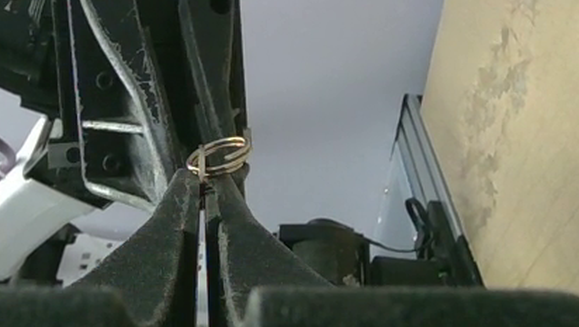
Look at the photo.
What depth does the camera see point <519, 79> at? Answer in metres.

0.452 metres.

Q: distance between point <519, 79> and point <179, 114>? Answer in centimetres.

33.9 centimetres.

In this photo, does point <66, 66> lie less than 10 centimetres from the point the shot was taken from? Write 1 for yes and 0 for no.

0

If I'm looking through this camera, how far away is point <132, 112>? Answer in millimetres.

208 millimetres.

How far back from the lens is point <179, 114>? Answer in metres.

0.177 metres.

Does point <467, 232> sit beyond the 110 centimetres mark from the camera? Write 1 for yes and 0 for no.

0

